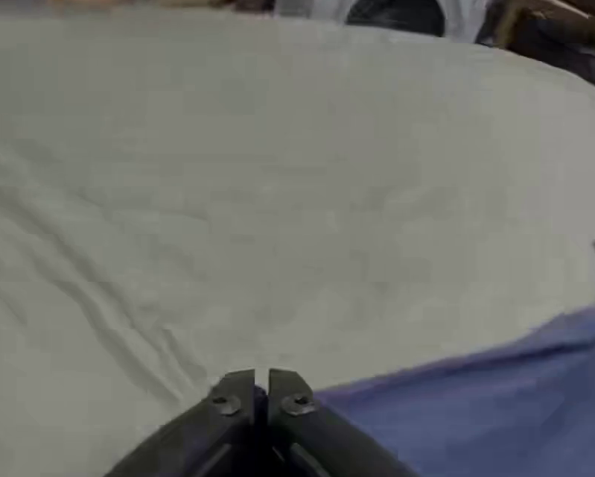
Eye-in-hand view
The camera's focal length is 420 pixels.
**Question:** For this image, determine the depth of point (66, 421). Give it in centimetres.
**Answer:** Roughly 20.6 centimetres from the viewpoint.

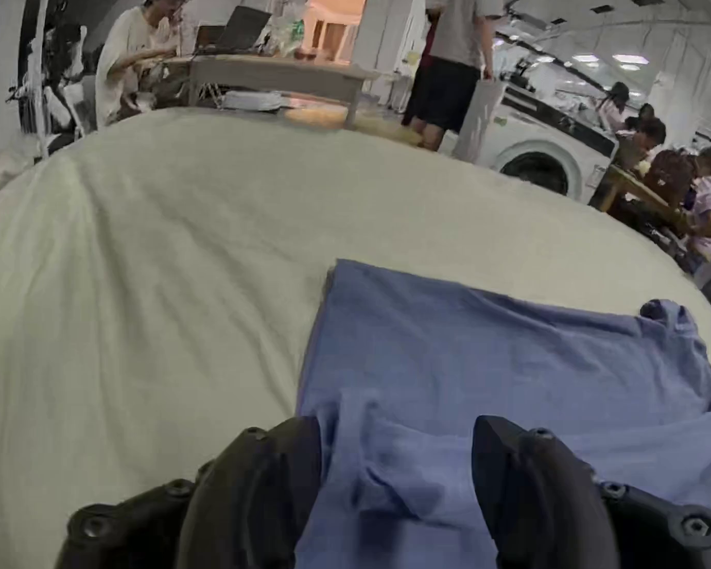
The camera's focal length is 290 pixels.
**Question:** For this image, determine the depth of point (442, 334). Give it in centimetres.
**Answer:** Roughly 22.0 centimetres from the viewpoint.

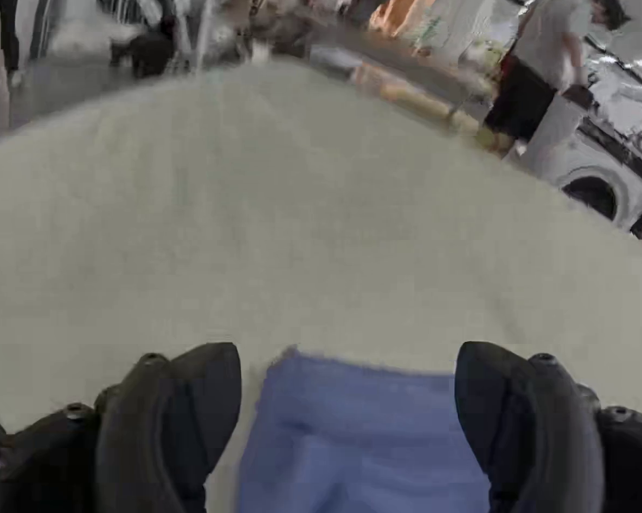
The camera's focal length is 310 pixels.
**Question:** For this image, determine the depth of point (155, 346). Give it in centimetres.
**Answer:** Roughly 22.8 centimetres from the viewpoint.

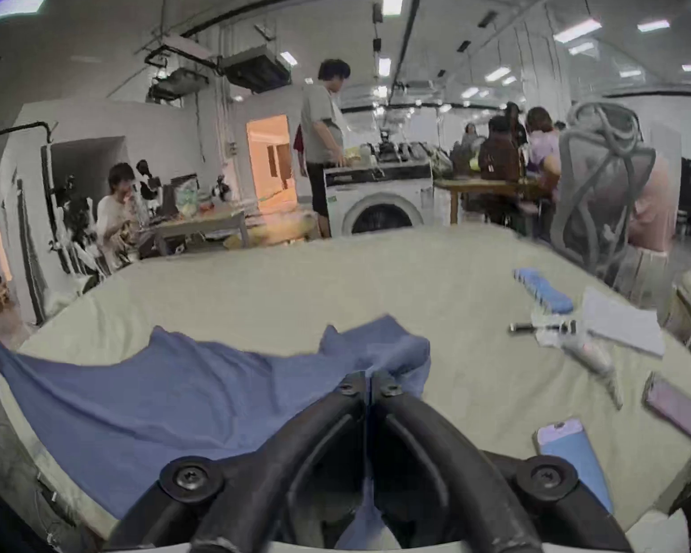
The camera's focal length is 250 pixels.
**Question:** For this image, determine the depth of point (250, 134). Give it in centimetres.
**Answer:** Roughly 551.1 centimetres from the viewpoint.

